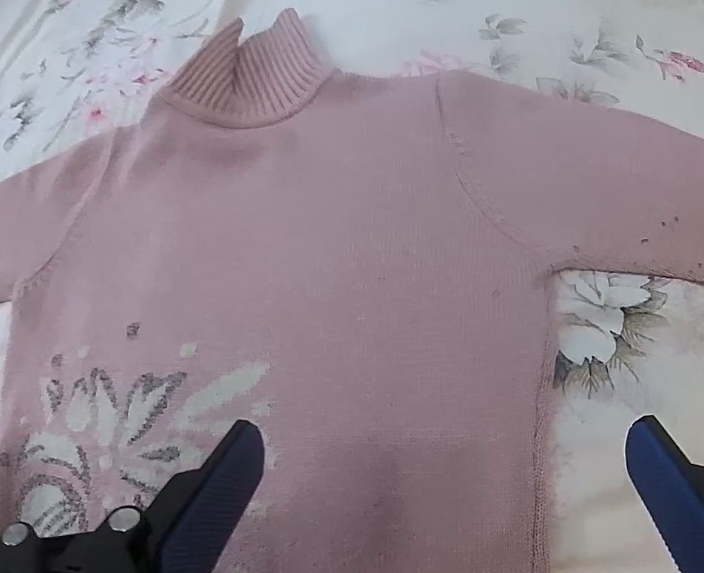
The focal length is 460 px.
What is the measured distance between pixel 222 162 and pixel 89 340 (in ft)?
0.585

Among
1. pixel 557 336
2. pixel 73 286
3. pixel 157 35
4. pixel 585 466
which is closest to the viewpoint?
pixel 585 466

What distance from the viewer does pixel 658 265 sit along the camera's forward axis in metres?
0.246

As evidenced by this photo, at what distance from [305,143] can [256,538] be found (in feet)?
0.926

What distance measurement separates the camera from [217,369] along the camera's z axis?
281 millimetres

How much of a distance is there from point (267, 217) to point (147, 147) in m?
0.163

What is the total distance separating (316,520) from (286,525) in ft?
0.059

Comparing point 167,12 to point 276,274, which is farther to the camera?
point 167,12

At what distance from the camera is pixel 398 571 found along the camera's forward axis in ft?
0.680

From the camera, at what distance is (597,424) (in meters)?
0.218

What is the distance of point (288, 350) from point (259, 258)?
0.071 meters

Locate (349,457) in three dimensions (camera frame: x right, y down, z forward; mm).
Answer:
(-4, 95, 241)

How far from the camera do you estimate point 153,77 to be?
1.426 ft

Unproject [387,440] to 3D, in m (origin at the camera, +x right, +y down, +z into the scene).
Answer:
(0.017, 0.085, 0.241)

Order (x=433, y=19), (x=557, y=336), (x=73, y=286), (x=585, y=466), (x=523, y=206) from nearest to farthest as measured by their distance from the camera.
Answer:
1. (x=585, y=466)
2. (x=557, y=336)
3. (x=523, y=206)
4. (x=73, y=286)
5. (x=433, y=19)

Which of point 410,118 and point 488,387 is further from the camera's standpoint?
point 410,118

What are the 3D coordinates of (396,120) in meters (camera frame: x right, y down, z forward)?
(0.031, -0.130, 0.337)

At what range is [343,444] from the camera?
24.5 centimetres

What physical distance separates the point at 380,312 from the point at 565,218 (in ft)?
0.449

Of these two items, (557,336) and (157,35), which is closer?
(557,336)

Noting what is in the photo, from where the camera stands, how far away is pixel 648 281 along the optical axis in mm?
246

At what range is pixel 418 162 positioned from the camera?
31.6cm

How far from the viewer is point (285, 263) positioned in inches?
12.00
